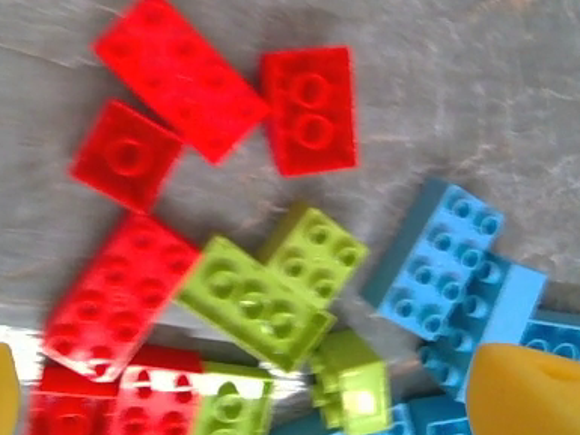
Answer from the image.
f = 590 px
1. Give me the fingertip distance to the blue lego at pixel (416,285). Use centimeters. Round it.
Something like 18 cm.
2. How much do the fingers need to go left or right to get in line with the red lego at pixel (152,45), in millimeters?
Roughly 33 mm left for the red lego at pixel (152,45).
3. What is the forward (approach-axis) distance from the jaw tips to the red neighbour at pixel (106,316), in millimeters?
104 mm.
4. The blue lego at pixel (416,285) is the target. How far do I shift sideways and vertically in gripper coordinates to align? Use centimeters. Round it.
The sideways and vertical offset from the gripper's axis to the blue lego at pixel (416,285) is 7 cm right and 9 cm down.
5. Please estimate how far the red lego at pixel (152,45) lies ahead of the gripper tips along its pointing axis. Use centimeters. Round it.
14 cm forward.
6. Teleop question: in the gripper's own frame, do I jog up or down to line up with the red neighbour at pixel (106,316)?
In the tool frame, pointing straight at the red neighbour at pixel (106,316) requires the gripper to move down.
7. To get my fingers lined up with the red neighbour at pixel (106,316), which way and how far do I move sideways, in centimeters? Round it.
That's 5 cm left.
